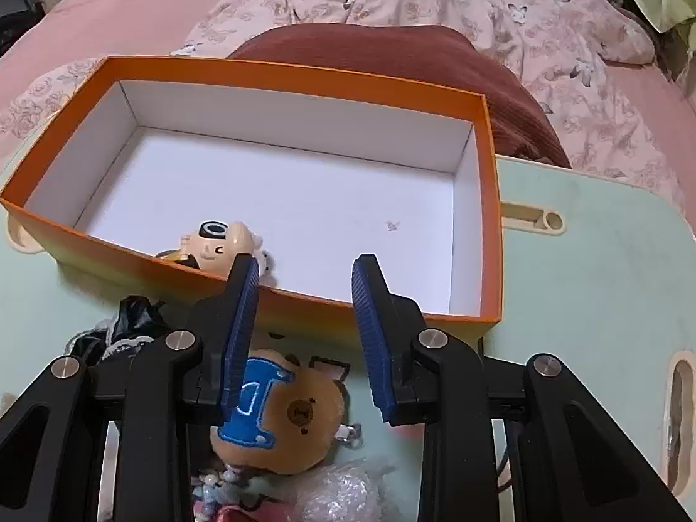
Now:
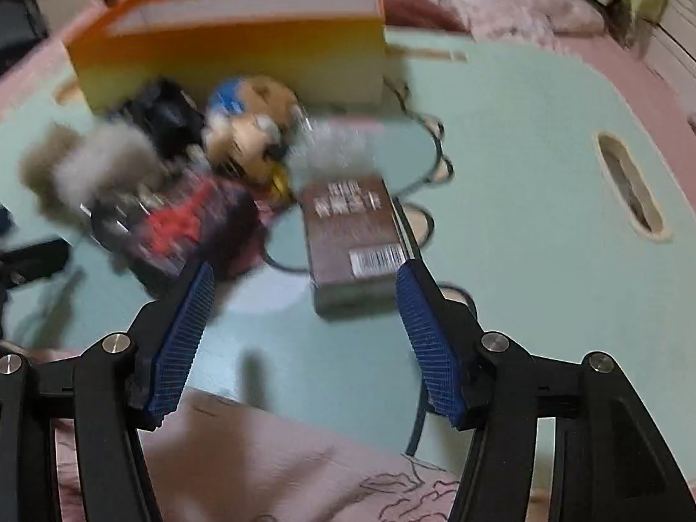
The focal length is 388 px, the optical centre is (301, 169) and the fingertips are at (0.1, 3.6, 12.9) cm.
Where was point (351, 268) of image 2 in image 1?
out of view
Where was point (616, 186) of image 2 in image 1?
[670, 434]
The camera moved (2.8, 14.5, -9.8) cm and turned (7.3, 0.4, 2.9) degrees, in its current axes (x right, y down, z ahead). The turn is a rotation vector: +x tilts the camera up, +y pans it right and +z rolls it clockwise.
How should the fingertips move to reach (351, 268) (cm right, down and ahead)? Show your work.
In image 1: out of view, so can't triangulate
Estimated depth ≈ 14.2 cm
Right of the camera = (x - centre x) * depth / focal length = (351 - 301) * 14.2 / 388 = 1.8 cm
Down from the camera = (y - centre y) * depth / focal length = (268 - 169) * 14.2 / 388 = 3.6 cm
Offset = (right, down, depth) - fingertips = (1.8, 3.6, 14.2) - (0.1, 3.6, 12.9) = (1.7, 0.0, 1.3) cm
Between the fingers? maybe
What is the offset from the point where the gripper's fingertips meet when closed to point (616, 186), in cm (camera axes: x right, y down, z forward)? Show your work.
In image 1: (670, 434)
Lens distortion: too large to triangulate
Estimated depth ≈ 18.1 cm
Right of the camera ≈ 19.5 cm
Down from the camera ≈ 1.1 cm
Offset = (right, down, depth) - fingertips = (19.5, 1.1, 18.1) - (0.1, 3.6, 12.9) = (19.4, -2.5, 5.2) cm
Between the fingers? no
